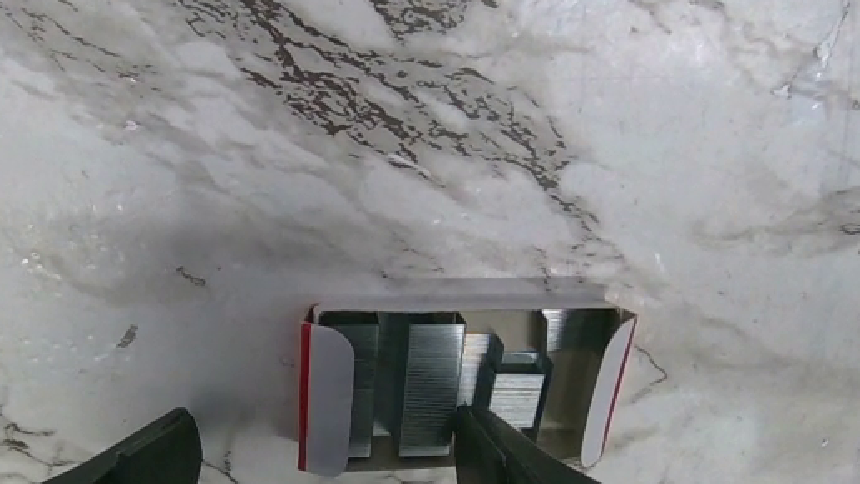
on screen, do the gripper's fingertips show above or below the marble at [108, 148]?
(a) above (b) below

(b) below

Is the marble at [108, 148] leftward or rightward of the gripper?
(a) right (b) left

(b) left

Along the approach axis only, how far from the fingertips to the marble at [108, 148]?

25mm

